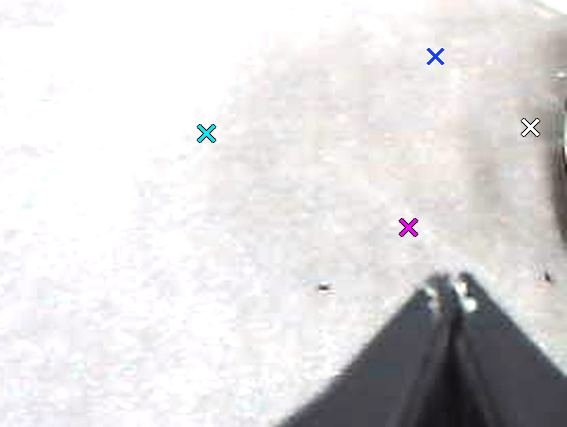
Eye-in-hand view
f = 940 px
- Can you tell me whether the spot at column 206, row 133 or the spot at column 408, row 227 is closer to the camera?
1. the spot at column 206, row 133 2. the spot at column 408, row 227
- 2
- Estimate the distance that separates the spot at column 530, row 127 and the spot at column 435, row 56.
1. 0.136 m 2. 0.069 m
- 2
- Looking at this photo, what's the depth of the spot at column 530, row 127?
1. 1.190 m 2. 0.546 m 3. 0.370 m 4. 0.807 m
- 3
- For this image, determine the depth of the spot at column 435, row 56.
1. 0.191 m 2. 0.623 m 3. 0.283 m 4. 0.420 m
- 4
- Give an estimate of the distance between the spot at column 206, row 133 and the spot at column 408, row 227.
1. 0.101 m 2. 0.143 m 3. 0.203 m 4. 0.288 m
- 1
